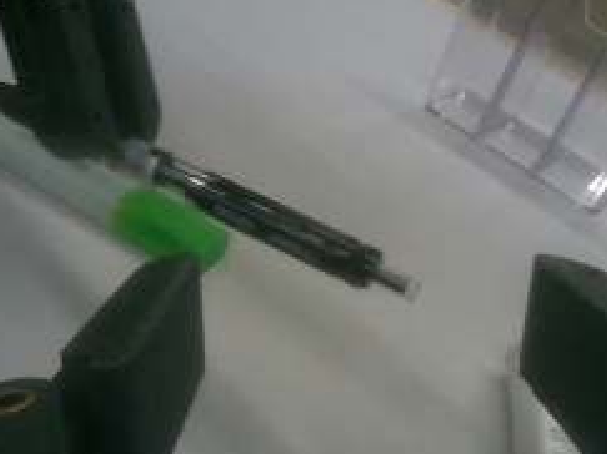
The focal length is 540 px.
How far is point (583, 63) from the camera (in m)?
0.278
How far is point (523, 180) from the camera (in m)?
0.318
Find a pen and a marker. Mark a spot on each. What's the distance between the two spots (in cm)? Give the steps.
Pen: pixel (246, 210), depth ≈ 13.6 cm
Marker: pixel (143, 215), depth ≈ 20.6 cm
Offset across the image ≈ 4.8 cm
Depth offset = 20.6 - 13.6 = 7.0 cm
Straight-line distance = sqrt(offset across the image^2 + depth offset^2) = sqrt(4.8^2 + 7.0^2) = 8.5 cm
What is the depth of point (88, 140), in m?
0.144
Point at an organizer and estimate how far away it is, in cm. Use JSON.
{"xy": [580, 53], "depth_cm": 27.7}
